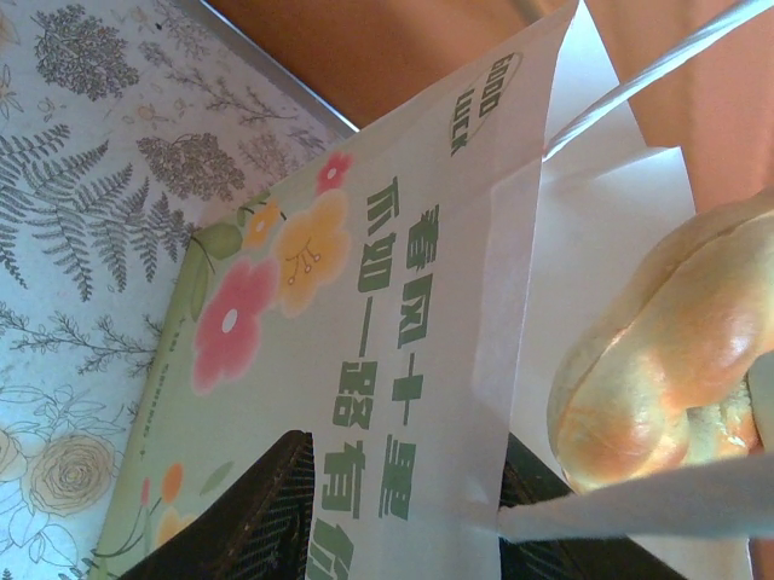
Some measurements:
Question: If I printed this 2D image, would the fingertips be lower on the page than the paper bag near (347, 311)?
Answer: yes

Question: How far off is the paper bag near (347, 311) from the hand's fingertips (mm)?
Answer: roughly 71 mm

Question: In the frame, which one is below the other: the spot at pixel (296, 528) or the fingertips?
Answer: the spot at pixel (296, 528)

